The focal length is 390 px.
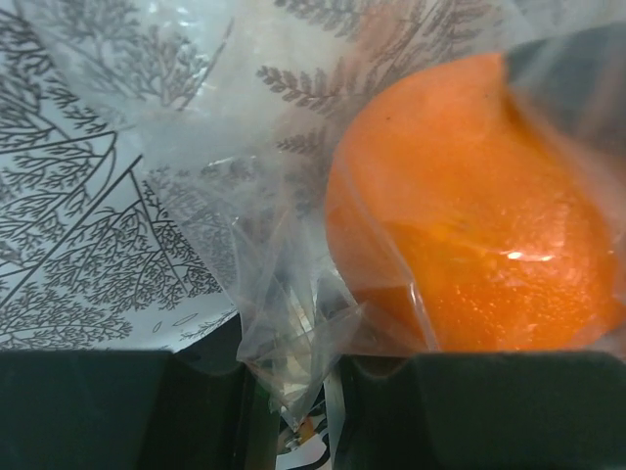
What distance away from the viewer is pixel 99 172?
0.278 feet

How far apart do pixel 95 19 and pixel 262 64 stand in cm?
3.3

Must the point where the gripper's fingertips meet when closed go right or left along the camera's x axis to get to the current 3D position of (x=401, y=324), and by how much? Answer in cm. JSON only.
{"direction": "right", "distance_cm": 2.3}

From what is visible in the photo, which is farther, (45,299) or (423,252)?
(45,299)

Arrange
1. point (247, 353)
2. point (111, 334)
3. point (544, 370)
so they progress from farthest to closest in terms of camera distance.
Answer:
point (111, 334) > point (247, 353) > point (544, 370)

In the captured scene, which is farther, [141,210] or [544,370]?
[141,210]

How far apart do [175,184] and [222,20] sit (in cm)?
4.0

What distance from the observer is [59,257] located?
9.5cm

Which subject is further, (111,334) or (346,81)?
(111,334)

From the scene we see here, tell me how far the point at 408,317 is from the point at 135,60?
0.076 meters

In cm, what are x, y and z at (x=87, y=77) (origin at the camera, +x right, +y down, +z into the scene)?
(-4.1, -3.0, 7.1)

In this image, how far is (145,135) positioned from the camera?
0.084 m

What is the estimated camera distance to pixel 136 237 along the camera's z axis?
0.102 m

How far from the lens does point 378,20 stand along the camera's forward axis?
0.298 feet

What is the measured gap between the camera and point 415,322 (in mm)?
83

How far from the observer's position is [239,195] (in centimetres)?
10.9

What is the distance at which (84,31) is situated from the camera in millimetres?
66

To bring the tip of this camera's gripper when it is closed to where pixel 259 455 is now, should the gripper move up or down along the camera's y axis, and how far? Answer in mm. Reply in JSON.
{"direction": "down", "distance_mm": 25}

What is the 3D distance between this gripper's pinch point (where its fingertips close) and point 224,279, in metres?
0.032

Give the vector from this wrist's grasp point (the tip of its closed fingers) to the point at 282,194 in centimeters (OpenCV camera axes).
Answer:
(-0.6, -3.2, -3.1)

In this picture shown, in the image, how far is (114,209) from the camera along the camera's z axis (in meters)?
0.093

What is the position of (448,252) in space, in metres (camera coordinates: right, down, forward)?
(0.028, 0.003, 0.076)

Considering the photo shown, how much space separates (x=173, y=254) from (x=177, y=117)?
0.143 feet

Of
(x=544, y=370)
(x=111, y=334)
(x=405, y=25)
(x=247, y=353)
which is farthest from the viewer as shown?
(x=111, y=334)

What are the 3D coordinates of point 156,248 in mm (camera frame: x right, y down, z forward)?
(-42, 3, 108)
